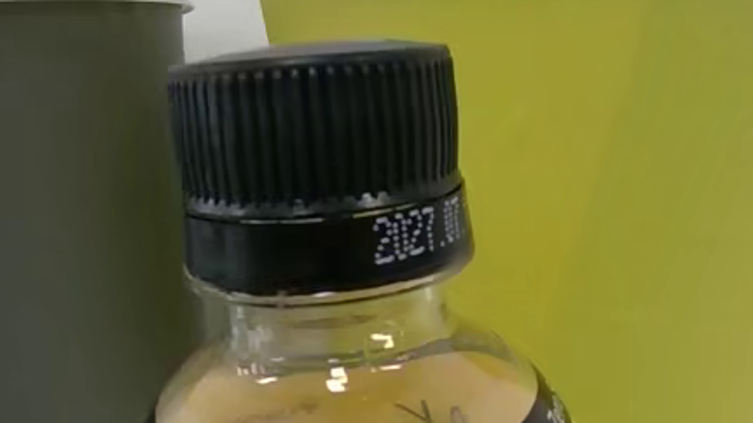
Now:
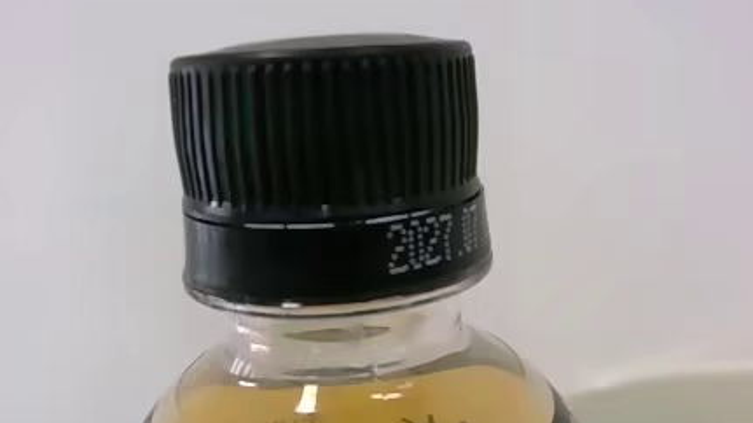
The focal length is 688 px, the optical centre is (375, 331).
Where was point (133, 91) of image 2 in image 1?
out of view
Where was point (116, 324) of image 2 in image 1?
out of view
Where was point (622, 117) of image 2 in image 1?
out of view
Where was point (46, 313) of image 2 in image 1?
out of view
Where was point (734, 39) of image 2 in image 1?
out of view
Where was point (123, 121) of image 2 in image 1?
out of view
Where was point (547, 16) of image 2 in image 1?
out of view
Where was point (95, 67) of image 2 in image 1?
out of view
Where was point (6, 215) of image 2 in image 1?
out of view
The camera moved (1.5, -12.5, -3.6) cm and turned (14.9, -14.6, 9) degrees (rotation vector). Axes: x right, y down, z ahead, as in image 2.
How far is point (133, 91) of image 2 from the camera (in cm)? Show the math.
Same point in image 1: out of view, so can't triangulate
Estimated depth ≈ 41.9 cm
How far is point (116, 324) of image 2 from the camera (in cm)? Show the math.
Same point in image 1: out of view, so can't triangulate
Estimated depth ≈ 45.4 cm
